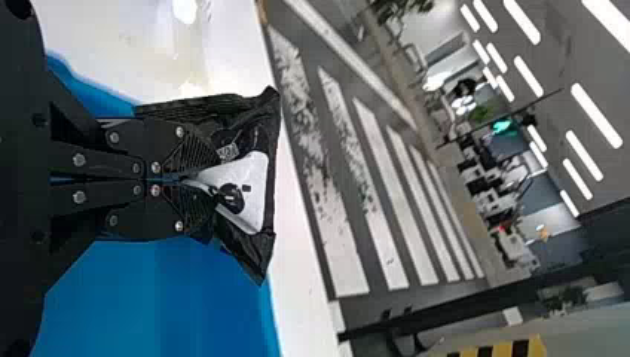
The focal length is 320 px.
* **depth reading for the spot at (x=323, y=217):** 210 cm
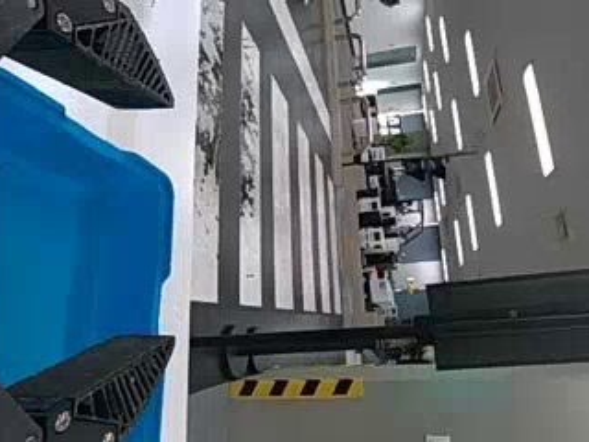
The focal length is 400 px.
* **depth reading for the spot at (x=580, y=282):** 148 cm
